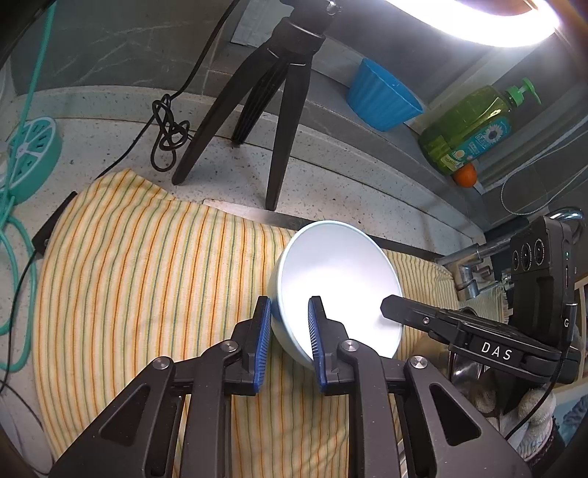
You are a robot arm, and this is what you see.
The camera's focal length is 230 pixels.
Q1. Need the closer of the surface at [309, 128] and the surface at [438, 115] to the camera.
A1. The surface at [309, 128]

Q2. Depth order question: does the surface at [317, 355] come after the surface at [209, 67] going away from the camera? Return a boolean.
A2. False

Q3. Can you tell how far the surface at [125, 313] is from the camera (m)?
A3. 0.121 metres

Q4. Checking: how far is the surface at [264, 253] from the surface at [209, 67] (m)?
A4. 0.207 metres

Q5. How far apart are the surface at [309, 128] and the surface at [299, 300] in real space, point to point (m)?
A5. 0.218 metres

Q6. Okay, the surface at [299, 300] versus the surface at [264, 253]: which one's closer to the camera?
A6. The surface at [299, 300]

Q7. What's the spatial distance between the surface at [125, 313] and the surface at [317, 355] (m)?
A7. 0.133 metres

